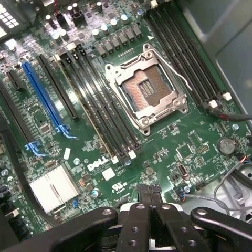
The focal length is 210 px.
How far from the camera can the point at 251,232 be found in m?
0.08

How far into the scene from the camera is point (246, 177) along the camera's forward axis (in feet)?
0.85

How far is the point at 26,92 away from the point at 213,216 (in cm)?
25.2

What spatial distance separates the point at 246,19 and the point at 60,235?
0.22 metres

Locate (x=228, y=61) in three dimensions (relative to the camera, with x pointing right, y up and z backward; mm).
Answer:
(119, 76, -234)

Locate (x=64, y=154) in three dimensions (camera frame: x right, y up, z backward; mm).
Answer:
(-75, -35, -259)

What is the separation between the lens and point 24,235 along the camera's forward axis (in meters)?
0.25

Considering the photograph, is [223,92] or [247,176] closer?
[223,92]

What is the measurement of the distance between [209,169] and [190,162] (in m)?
0.03

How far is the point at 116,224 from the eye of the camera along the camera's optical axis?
3.88 inches

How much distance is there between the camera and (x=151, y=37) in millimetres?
266

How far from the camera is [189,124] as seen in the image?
0.26 m

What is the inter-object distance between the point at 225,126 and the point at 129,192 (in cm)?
14.7

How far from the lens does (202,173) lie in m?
0.25

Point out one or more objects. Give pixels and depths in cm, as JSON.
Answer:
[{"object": "heatsink", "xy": [52, 186], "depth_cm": 24.6}, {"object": "empty processor socket", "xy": [147, 89], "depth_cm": 26.0}]

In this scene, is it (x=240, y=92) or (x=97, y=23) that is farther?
(x=97, y=23)

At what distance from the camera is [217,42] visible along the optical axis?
0.23m
